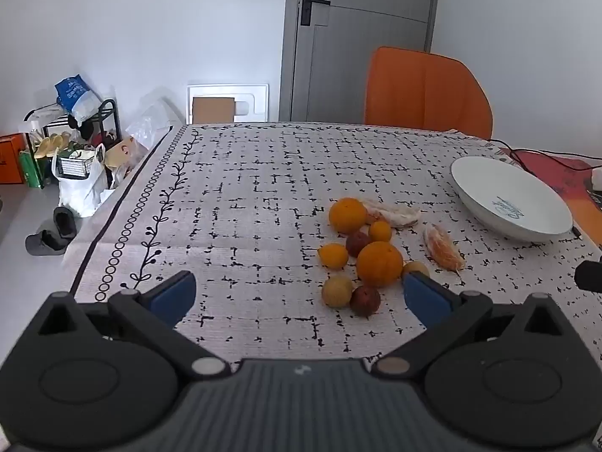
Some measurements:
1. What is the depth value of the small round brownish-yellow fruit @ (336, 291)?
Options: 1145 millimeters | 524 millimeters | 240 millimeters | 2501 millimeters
240 millimeters
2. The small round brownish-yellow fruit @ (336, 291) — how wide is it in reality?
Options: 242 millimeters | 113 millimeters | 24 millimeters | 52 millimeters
24 millimeters
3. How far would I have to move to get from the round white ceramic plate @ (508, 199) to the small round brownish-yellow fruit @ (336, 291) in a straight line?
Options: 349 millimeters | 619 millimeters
349 millimeters
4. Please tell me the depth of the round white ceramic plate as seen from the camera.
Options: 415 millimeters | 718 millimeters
415 millimeters
